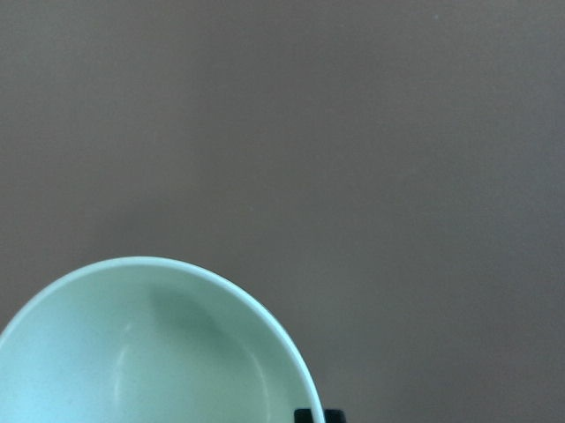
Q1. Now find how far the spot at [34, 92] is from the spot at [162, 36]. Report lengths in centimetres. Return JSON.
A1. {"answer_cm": 9.6}

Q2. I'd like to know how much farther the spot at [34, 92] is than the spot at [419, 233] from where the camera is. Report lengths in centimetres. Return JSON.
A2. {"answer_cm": 7.5}

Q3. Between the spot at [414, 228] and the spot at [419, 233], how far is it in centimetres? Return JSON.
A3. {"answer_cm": 0.3}

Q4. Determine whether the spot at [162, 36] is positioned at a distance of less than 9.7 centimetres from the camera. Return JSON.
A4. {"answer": false}

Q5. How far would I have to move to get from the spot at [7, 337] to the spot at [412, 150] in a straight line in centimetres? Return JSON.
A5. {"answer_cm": 18.9}

